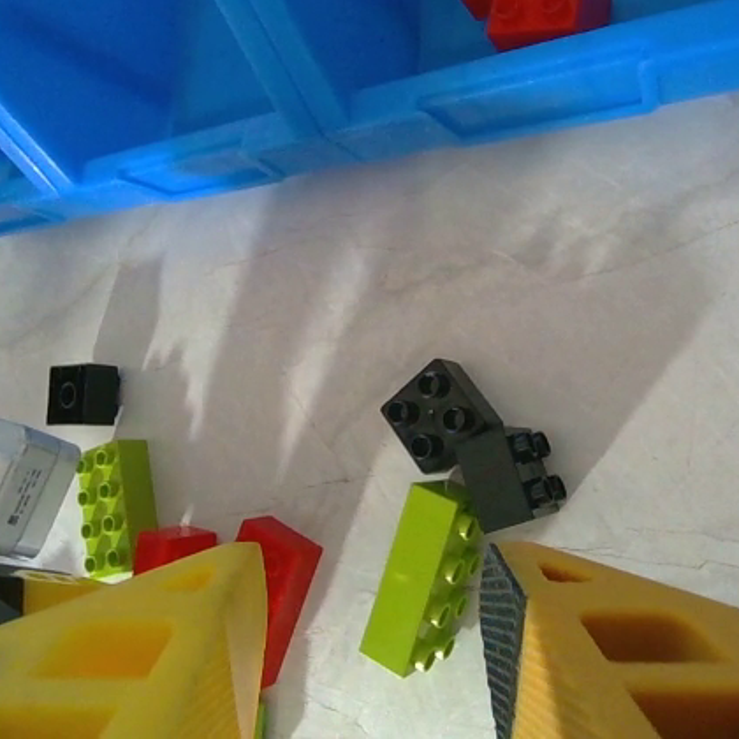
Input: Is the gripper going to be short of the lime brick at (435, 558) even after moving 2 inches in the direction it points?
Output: Yep.
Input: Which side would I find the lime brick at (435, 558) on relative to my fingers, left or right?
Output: right
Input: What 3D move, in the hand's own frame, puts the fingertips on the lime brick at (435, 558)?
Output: Right by 0.9 inches, down by 4.1 inches and forward by 4.2 inches.
